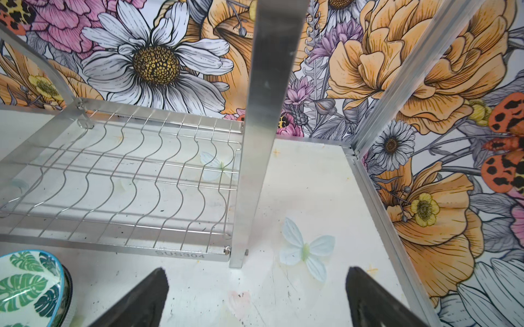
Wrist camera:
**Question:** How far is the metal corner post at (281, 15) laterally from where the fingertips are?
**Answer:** Right: 1.1 cm.

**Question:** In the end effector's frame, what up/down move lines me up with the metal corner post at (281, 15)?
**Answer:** Up: 10.7 cm.

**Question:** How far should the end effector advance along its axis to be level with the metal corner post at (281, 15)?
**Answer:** 2.7 cm.

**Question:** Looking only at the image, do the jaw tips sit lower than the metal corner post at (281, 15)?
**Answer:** Yes.

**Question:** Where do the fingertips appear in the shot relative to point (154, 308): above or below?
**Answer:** Above.

